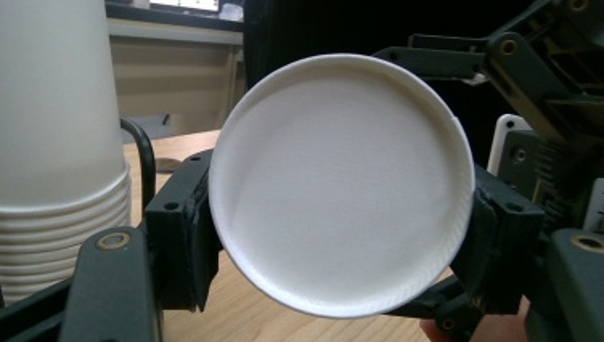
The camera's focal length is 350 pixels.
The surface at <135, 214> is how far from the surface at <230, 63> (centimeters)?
about 164.7 cm
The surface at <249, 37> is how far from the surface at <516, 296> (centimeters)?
about 158.3 cm
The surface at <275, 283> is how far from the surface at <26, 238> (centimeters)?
about 11.9 cm
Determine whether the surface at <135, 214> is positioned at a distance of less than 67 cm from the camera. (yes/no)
yes
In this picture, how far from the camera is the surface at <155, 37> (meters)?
about 1.473 m
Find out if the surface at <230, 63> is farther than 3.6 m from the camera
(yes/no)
no
